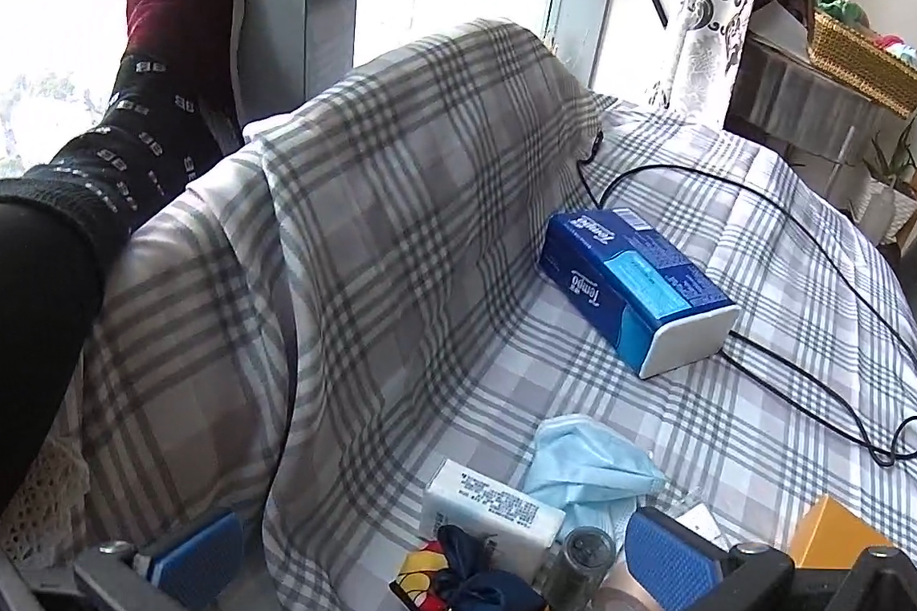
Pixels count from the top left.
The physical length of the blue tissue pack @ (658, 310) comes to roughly 18 cm.
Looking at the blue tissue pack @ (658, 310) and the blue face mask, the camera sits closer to the blue face mask.
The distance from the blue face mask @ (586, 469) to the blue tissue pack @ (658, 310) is 15 cm.
